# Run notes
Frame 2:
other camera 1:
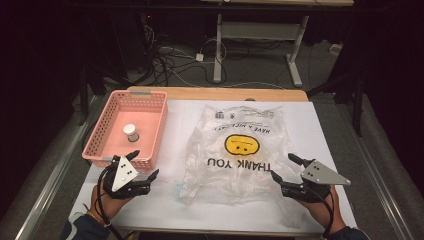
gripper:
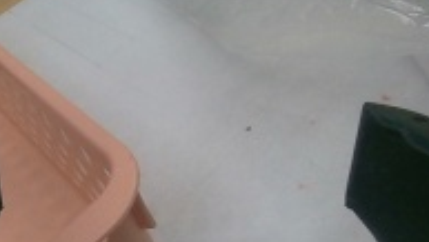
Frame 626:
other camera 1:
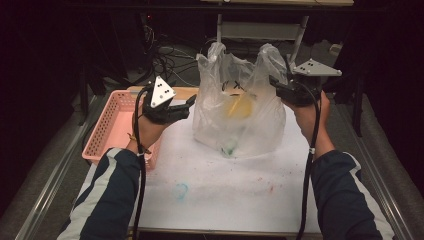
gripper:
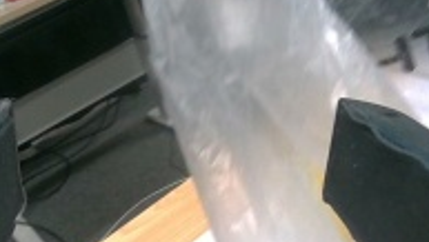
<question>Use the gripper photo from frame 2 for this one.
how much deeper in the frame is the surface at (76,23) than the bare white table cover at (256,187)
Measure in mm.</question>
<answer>145 mm</answer>
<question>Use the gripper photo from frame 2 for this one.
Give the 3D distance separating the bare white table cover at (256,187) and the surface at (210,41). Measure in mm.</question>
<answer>117 mm</answer>
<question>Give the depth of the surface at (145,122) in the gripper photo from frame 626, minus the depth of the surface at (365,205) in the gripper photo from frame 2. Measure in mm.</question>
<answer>1937 mm</answer>
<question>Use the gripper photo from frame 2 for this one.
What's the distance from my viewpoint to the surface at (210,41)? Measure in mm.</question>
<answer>297 mm</answer>
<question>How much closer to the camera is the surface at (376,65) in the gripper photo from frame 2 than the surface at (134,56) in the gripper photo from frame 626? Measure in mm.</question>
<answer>1610 mm</answer>
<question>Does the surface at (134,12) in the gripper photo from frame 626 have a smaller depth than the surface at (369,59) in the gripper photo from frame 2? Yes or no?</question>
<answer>no</answer>
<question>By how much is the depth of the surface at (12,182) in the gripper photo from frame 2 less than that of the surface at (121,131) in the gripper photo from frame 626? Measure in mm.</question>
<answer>1770 mm</answer>
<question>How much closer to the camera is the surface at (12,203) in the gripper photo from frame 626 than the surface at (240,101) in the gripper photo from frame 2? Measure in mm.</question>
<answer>154 mm</answer>
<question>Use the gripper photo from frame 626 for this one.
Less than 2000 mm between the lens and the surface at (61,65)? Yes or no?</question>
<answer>yes</answer>
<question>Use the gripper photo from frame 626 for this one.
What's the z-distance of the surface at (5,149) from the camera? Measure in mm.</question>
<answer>96 mm</answer>
